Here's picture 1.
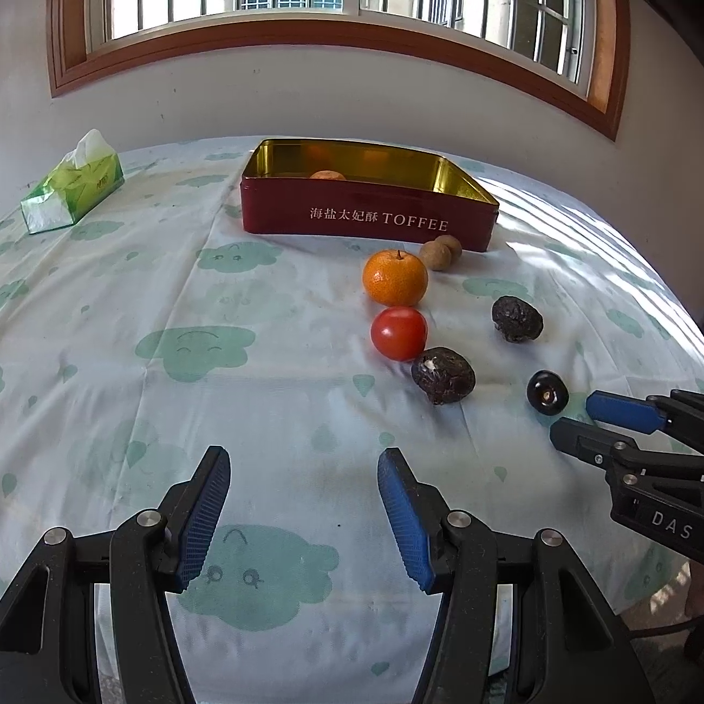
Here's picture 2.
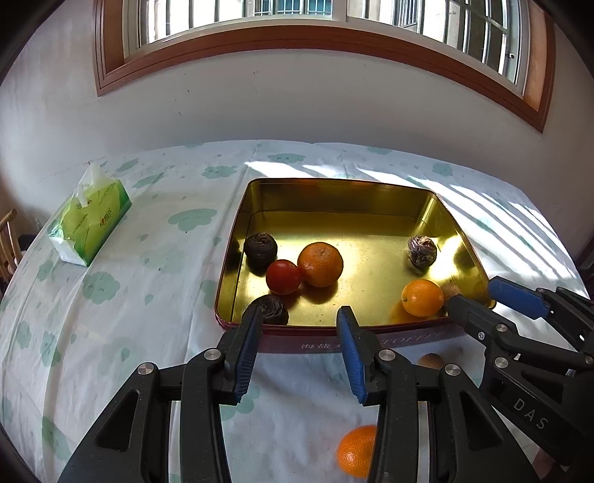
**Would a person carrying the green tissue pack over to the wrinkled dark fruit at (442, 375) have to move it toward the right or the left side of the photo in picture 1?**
right

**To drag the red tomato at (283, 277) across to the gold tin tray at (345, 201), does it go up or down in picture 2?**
up

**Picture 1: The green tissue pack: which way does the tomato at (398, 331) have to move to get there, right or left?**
left

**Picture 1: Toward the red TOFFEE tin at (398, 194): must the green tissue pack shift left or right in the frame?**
right

